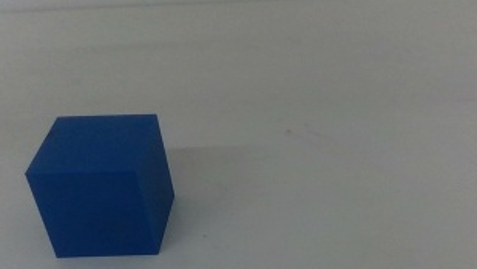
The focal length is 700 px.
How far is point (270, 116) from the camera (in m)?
0.450
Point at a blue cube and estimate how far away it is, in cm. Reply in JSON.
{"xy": [102, 184], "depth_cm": 32.0}
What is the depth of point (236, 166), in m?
0.408
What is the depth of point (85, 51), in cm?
53.5
